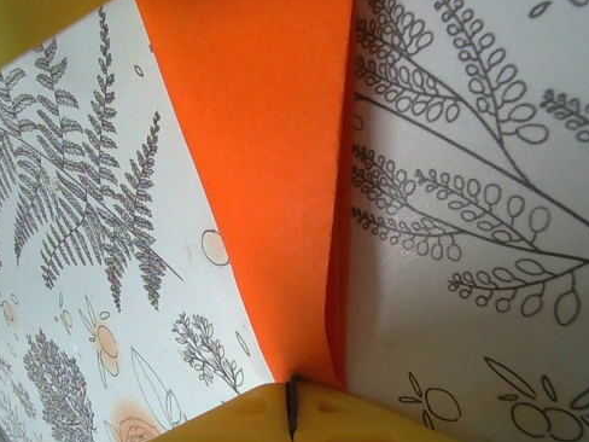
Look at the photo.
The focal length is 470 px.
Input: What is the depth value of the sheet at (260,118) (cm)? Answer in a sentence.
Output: The camera is separated from the sheet at (260,118) by 7.9 centimeters.
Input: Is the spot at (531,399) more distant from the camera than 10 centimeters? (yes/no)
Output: no
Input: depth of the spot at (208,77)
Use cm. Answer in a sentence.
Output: The distance between the camera and the spot at (208,77) comes out to 8.3 centimeters.
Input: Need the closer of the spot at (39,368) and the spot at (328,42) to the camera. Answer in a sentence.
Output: The spot at (39,368) and the spot at (328,42) differ in depth, and the closer of them is the spot at (328,42).
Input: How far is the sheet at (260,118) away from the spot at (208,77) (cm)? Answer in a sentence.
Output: distance from the sheet at (260,118) to the spot at (208,77) is roughly 1.3 centimeters
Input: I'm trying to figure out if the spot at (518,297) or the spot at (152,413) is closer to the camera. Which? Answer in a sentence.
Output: Of the spot at (518,297) and the spot at (152,413), nearest the camera position is the spot at (518,297).
